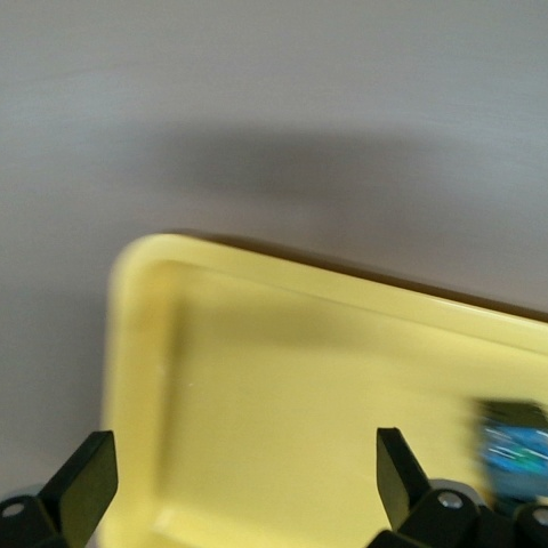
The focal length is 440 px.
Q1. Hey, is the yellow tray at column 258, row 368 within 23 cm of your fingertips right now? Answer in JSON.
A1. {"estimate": true}

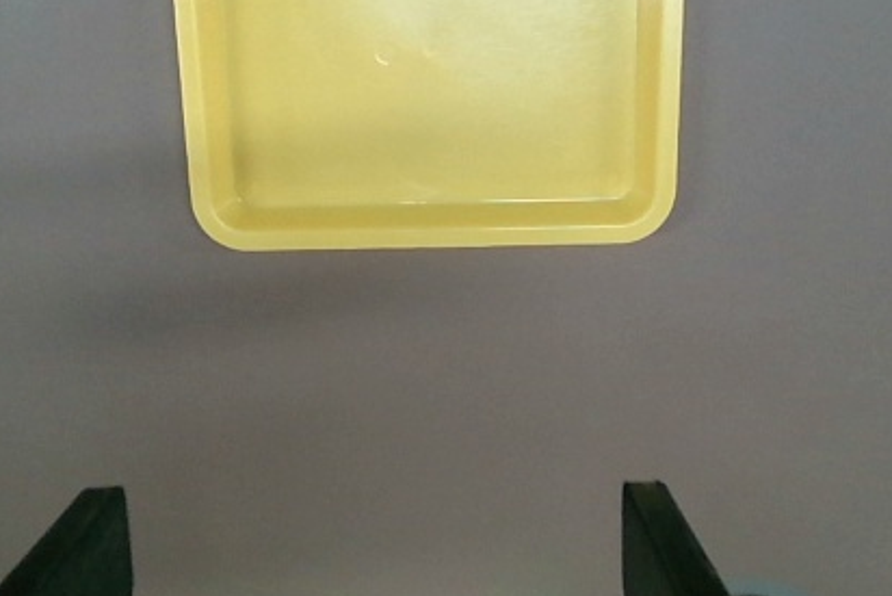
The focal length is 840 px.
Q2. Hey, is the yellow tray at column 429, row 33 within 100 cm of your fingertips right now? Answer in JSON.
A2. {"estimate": true}

